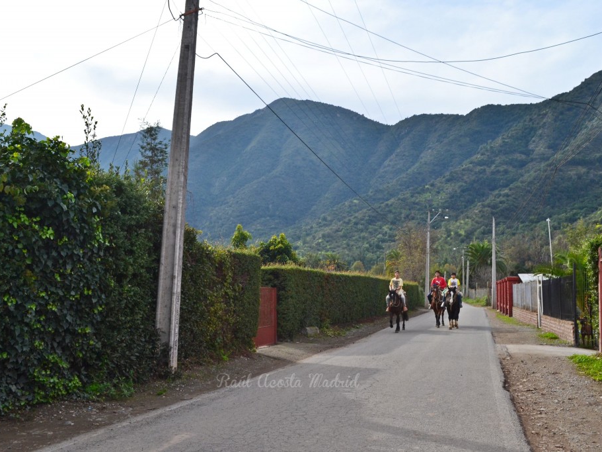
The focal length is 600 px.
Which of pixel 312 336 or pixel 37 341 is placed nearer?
pixel 37 341

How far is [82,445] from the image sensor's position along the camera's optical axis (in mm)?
6205

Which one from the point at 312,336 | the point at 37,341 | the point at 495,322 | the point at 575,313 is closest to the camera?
the point at 37,341

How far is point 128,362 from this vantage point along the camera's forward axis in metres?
9.31

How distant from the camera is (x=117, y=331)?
29.5 ft

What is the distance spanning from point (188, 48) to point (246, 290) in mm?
6025

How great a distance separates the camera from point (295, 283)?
18937mm

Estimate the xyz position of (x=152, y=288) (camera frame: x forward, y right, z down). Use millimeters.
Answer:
(10156, -2527, 1072)

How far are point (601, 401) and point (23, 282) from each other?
26.9 ft

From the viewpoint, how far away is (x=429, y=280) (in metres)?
69.6

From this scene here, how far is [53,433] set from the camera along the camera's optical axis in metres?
6.80

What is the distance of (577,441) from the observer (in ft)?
21.8

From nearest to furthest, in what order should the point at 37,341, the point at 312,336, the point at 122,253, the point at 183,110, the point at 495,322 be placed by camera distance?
the point at 37,341 → the point at 122,253 → the point at 183,110 → the point at 312,336 → the point at 495,322

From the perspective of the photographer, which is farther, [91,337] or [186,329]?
[186,329]

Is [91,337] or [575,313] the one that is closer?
[91,337]

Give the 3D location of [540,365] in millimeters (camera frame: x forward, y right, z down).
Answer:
(12977, 5196, 3030)

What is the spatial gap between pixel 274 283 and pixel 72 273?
10511 mm

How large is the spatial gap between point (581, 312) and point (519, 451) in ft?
39.2

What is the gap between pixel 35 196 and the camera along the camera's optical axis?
24.7 feet

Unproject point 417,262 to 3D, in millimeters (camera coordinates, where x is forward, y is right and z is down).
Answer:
(78220, 15244, 4769)

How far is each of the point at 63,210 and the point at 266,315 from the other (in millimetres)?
9878

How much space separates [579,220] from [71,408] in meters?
70.7

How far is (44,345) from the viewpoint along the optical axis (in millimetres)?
7578
